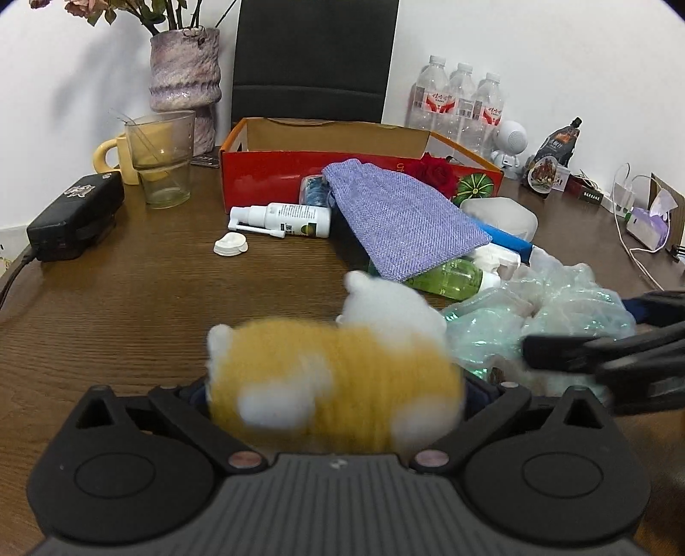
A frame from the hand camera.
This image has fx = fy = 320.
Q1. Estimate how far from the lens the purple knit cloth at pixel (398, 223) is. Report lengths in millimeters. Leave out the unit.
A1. 233

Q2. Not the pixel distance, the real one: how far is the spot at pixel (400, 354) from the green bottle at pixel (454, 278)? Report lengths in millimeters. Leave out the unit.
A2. 155

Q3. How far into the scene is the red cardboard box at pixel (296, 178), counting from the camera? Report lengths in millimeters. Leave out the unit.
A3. 300

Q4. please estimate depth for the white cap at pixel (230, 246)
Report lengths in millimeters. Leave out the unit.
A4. 254

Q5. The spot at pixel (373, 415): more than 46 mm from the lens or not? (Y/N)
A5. Y

